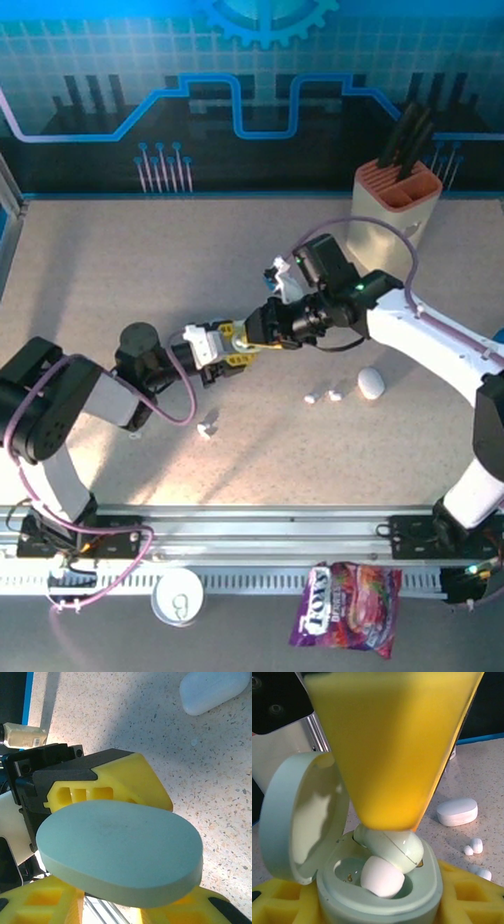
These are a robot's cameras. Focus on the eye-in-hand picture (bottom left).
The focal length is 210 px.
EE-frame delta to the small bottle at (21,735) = left by 7 inches, up by 0 inches, forward by 15 inches
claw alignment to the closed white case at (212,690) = right by 4 inches, up by 3 inches
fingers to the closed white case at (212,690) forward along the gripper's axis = 6 inches
